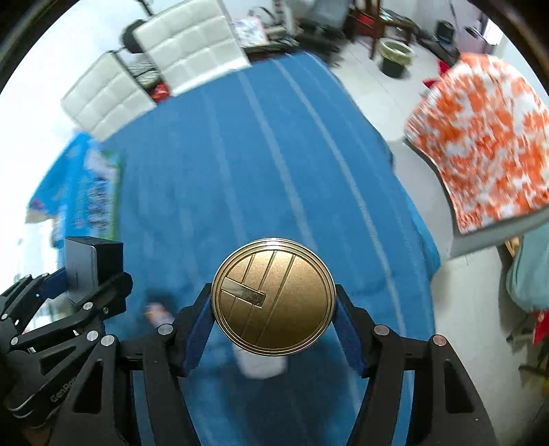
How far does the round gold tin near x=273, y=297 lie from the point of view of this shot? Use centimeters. Maybe 9.8 centimeters.
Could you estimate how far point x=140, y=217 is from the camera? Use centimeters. 25.9 centimeters from the camera.
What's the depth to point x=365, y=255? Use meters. Approximately 0.201 meters.
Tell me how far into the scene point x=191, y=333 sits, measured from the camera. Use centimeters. 7.3 centimeters, roughly.
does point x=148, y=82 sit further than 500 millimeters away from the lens yes
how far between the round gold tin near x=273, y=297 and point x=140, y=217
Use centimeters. approx 25.3 centimeters
